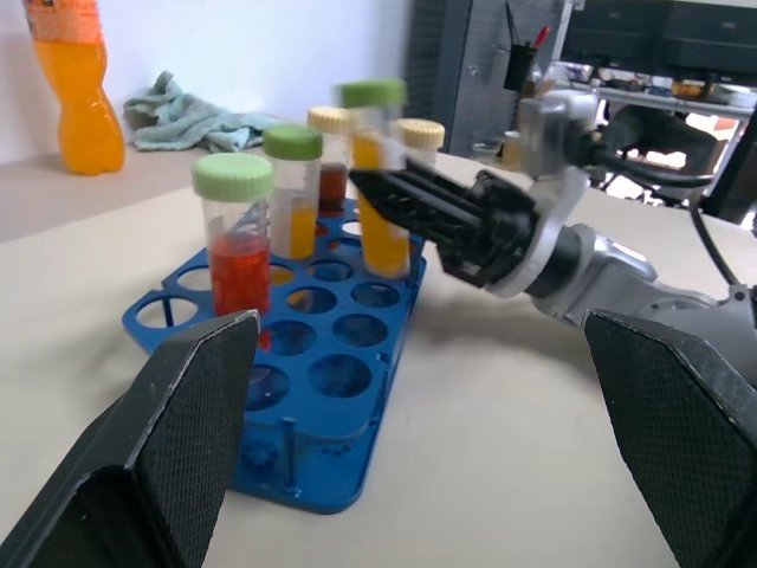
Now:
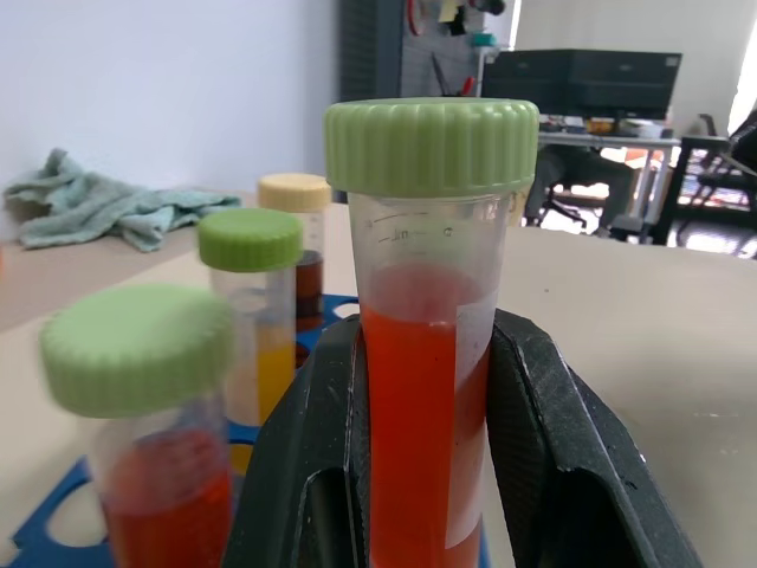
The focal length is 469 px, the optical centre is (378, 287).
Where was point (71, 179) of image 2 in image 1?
[173, 98]
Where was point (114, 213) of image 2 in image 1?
[203, 129]
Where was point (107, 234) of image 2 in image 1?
[196, 146]
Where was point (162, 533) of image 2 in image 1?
[234, 271]
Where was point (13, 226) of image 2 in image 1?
[129, 132]
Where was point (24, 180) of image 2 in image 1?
[139, 95]
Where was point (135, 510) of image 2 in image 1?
[224, 257]
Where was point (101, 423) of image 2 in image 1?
[215, 206]
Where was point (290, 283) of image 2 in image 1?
[315, 172]
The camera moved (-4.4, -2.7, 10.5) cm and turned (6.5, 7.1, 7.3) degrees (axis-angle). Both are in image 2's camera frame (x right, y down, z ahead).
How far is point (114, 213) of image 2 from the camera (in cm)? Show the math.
Match in image 1: (203, 129)
Lens distortion: small
Corrected for the turn = (203, 129) rotated by (-6.5, -7.1, -7.3) degrees = (123, 206)
Disparity in x = 123 − 114 = 9 px, too small to triangulate
Estimated depth ≈ 50.8 cm
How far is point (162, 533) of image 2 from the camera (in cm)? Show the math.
Match in image 1: (234, 271)
Lens distortion: small
Corrected for the turn = (234, 271) rotated by (-6.5, -7.1, -7.3) degrees = (169, 348)
Disparity in y = 348 − 533 = -185 px
Pixels from centre = 348 − 287 = 61 px
Depth = (focal length × move down − pixels from centre × move ahead) ÷ disparity = (469 × (-2.7) − 61 × 10.5) ÷ (-185) = (-1266.3 − 640.5) ÷ (-185) = -1906.8 ÷ (-185) = 10.3 cm
